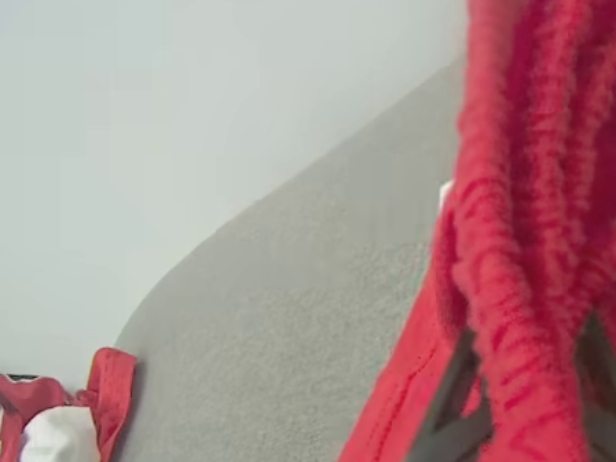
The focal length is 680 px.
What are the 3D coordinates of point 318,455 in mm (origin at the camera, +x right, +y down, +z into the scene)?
(3, 83, 256)

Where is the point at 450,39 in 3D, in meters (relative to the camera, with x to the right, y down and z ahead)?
(0.113, -0.158, 0.551)

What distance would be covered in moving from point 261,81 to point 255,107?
1.43 inches

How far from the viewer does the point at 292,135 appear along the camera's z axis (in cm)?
70.7

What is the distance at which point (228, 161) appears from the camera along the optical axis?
766 millimetres

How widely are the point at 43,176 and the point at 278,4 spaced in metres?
0.398

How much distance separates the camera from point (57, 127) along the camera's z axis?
2.571 ft

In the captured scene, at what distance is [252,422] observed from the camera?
31.6 centimetres

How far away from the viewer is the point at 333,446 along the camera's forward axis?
250mm

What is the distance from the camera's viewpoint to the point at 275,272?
1.293ft

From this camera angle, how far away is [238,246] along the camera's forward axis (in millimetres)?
486

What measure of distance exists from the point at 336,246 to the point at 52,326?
88.8cm

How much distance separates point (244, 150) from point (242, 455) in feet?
1.552

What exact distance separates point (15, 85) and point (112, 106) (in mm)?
86

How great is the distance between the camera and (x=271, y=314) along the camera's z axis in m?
0.365

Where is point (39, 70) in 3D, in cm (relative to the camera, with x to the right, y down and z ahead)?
(-23.6, -14.6, 72.4)

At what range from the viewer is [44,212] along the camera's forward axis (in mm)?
914
